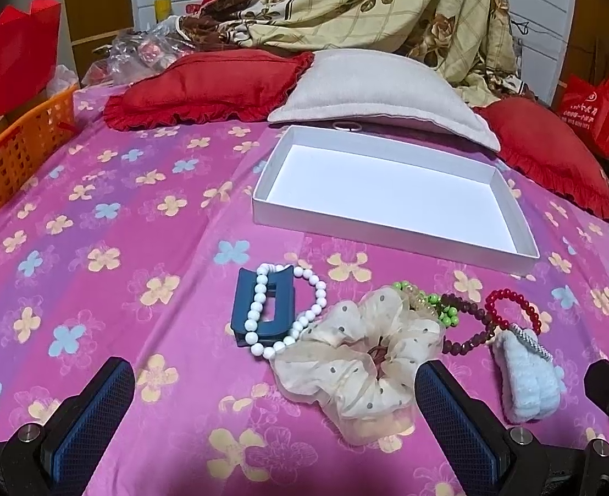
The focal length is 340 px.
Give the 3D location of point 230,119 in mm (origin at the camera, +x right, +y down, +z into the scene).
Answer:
(-133, -239, 584)

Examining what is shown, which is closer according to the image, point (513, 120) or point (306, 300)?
point (306, 300)

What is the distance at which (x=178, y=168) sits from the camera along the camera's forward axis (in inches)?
17.69

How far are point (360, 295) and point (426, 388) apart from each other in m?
0.207

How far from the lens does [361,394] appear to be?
8.22 inches

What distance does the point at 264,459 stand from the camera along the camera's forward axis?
7.72 inches

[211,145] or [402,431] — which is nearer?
[402,431]

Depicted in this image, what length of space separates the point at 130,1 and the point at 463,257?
1.422 m

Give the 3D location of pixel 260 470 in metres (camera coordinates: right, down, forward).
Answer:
(-0.027, 0.148, 0.190)

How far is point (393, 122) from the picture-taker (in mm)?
574

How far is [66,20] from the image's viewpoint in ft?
3.065

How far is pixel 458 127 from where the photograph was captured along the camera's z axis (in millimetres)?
539

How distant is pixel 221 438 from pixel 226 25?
108.3 cm

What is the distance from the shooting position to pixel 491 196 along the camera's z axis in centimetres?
46.4

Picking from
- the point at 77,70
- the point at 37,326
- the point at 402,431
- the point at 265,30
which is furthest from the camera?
the point at 77,70

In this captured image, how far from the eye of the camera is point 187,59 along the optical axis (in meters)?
0.604

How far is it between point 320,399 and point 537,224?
0.427 meters
